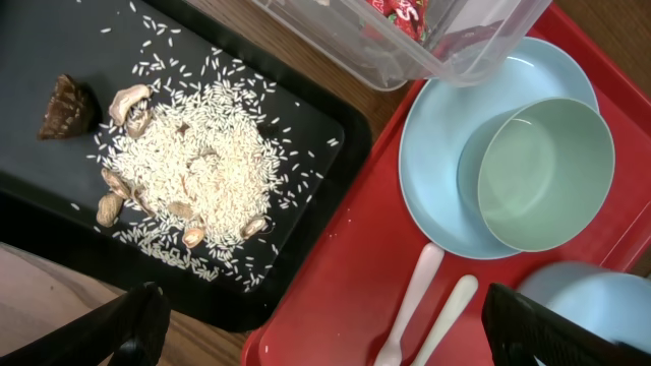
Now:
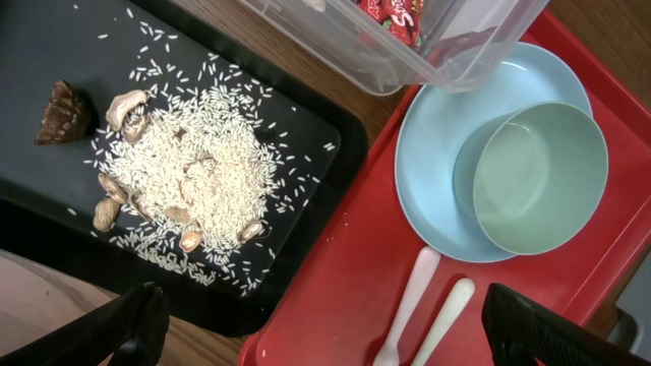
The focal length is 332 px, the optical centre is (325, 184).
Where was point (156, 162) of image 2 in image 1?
[159, 157]
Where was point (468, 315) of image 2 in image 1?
[470, 314]
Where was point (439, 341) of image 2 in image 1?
[442, 338]
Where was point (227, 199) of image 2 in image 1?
[230, 195]
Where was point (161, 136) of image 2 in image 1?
[164, 131]
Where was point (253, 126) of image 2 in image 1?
[256, 121]
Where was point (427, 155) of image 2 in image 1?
[431, 151]
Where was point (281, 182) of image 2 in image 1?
[284, 178]
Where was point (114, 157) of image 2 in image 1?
[117, 152]
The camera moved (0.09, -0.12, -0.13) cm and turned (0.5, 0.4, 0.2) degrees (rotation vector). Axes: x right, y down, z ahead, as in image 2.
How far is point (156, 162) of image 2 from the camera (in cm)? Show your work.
In image 1: (159, 157)
Lens distortion: small
Without the rotation = (159, 157) rotated by (-0.5, -0.4, -0.2) degrees = (156, 160)
Disparity in y = 160 - 162 = -2 px, too small to triangulate
Estimated depth ~ 24.3 cm
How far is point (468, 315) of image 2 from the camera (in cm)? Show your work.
In image 1: (470, 314)
Lens distortion: small
Without the rotation = (470, 314) rotated by (-0.5, -0.4, -0.2) degrees = (468, 316)
Disparity in y = 316 - 315 = 1 px, too small to triangulate
Estimated depth ~ 32.5 cm
